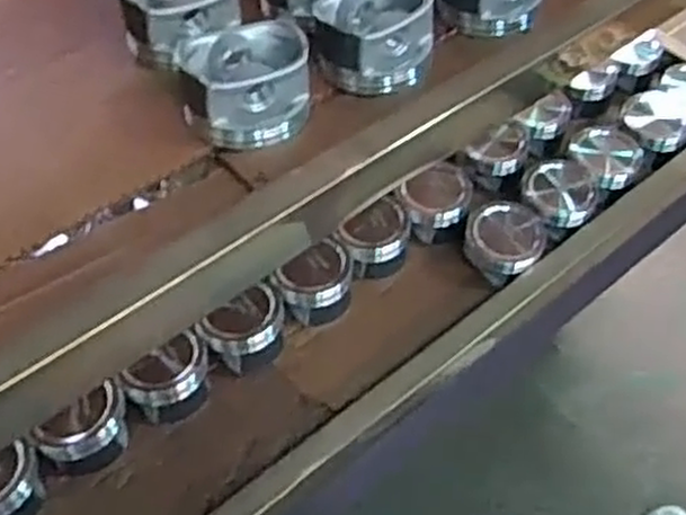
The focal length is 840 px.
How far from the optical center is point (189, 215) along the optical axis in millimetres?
467

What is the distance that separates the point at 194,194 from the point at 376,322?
13.40 inches

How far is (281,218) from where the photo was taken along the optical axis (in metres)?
0.426

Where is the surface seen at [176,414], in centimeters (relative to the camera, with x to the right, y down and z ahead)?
(-13.9, 13.1, 73.0)

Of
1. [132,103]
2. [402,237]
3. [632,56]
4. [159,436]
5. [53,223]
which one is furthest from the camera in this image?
[632,56]

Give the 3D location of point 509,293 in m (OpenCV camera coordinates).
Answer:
(0.158, 0.033, 0.778)

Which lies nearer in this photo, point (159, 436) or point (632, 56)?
point (159, 436)

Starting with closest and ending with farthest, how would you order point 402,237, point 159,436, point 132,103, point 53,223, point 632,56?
1. point 53,223
2. point 132,103
3. point 159,436
4. point 402,237
5. point 632,56

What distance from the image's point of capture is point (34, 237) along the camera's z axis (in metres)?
0.471

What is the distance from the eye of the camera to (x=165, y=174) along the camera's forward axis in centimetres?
49.5

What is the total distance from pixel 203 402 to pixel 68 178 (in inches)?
11.92

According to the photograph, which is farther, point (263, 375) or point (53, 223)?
point (263, 375)

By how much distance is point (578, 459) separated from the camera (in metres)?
1.236

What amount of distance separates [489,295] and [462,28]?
29.6cm

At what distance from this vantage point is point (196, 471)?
0.709m

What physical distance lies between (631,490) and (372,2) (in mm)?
919

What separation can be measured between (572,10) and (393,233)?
0.316 m

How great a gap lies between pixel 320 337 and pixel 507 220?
0.727ft

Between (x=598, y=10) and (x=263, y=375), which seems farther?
(x=263, y=375)

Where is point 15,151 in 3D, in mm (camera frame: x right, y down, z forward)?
(-190, -63, 503)

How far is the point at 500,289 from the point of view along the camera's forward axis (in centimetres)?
79.1

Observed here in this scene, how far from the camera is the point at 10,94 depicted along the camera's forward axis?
0.542 metres

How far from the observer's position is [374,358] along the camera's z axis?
0.754 metres
